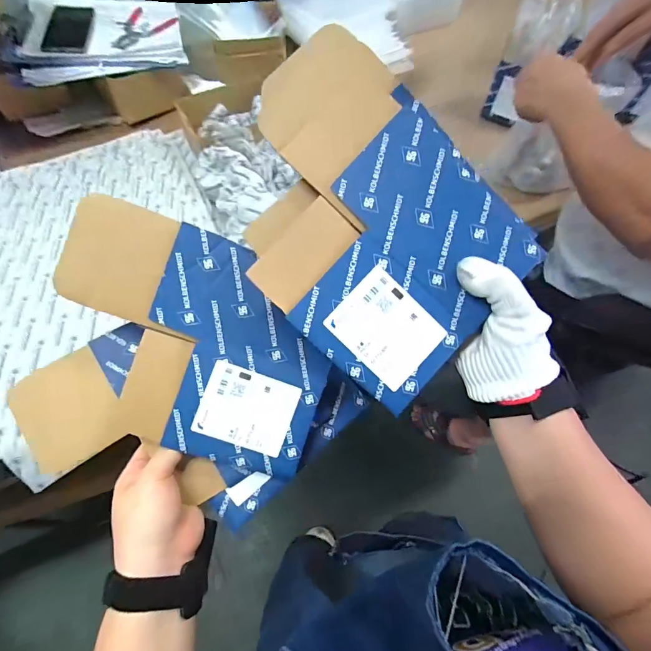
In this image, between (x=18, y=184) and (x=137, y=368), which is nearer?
(x=137, y=368)

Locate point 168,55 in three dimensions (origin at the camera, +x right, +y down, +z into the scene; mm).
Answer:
(-326, -559, 783)

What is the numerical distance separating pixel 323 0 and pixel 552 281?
902 mm

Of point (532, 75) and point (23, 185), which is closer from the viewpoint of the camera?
point (532, 75)

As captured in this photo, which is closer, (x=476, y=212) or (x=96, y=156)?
(x=476, y=212)

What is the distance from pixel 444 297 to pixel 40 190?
0.79m

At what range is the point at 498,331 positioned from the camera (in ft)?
0.91

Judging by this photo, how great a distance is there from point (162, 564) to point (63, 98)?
0.94 meters

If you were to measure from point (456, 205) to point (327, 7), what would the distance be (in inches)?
38.28

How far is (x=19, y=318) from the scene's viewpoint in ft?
1.92

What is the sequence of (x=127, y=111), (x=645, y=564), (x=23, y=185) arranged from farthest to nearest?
(x=127, y=111) > (x=23, y=185) > (x=645, y=564)

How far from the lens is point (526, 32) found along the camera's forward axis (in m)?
0.75

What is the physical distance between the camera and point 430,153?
280mm

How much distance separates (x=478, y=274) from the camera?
0.27 metres

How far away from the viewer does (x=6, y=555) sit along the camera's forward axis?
128.2 centimetres

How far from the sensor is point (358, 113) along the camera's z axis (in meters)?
0.29

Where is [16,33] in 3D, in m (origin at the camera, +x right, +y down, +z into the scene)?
(-0.587, -0.555, 0.719)

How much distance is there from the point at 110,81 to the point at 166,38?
152mm

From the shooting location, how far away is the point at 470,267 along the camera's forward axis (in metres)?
0.27

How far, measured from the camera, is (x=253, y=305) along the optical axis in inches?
12.40

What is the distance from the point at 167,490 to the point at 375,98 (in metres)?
0.34

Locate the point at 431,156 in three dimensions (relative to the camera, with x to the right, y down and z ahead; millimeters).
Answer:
(78, -125, 280)

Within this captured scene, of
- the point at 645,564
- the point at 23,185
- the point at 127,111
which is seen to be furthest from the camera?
the point at 127,111
